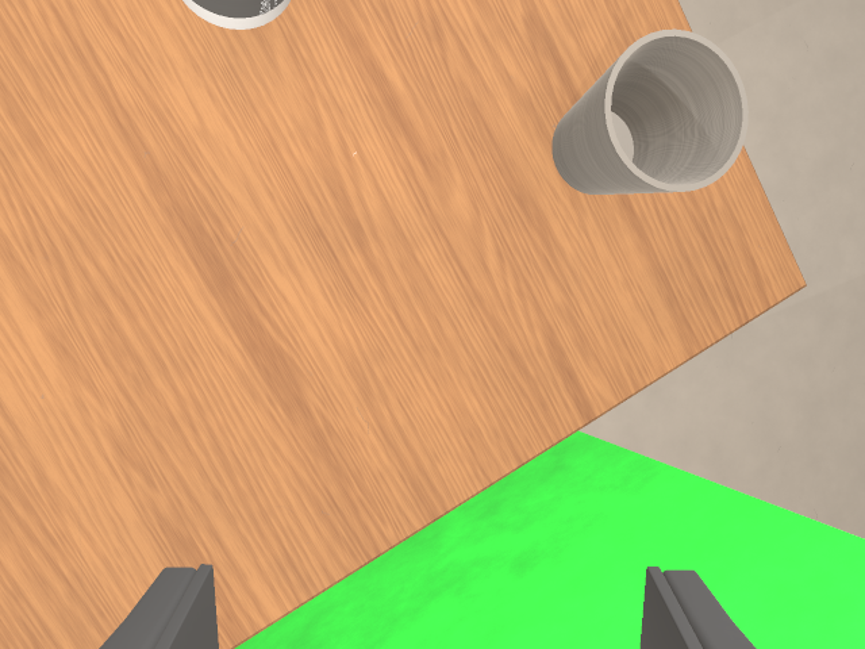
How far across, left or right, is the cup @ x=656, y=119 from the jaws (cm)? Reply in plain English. Around 11.8 centimetres right.
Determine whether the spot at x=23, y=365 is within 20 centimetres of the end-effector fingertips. no
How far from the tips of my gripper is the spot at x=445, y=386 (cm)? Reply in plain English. The fingertips are 27.3 centimetres from the spot at x=445, y=386.
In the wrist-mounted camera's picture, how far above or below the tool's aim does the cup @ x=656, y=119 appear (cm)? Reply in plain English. Approximately 8.5 centimetres up.
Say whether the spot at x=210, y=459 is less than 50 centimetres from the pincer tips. yes
